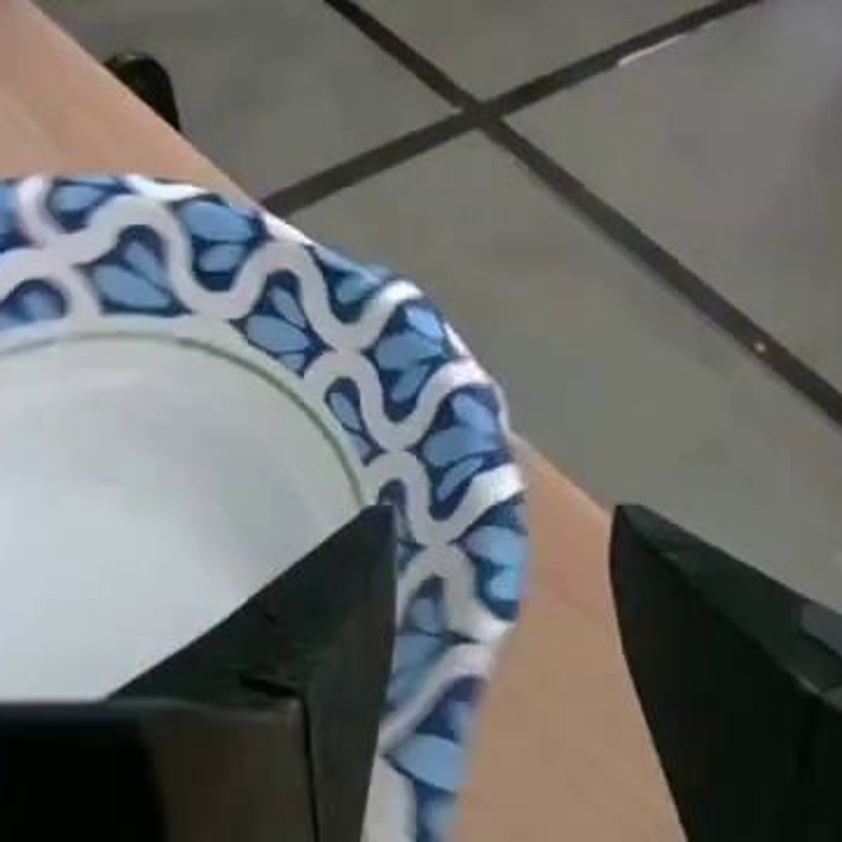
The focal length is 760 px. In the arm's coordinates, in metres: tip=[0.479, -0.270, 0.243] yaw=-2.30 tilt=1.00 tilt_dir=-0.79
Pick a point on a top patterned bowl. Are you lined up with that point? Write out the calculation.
Top patterned bowl: pixel (71, 389)
Going straight down, the gripper lands at: (504, 606)
Offset right in the image ~ -0.097 m
Offset up in the image ~ 0.062 m
Image right, in the arm's axes = (cos(yaw), sin(yaw)) = (cos(-2.30), sin(-2.30)) = (-0.666, -0.746)
Image up, in the arm's axes = (-sin(yaw), cos(yaw)) = (0.746, -0.666)
Move = offset right * image right + offset up * image up = -0.097 * (-0.666, -0.746) + 0.062 * (0.746, -0.666) = (0.111, 0.031) m
Target = tip + move = (0.479, -0.270) + (0.111, 0.031) = (0.590, -0.239) m
Distance to move = sqrt(0.111**2 + 0.031**2) = 0.115 m
Lined up (within 0.02 m)? 0.115 >= 0.02, so no
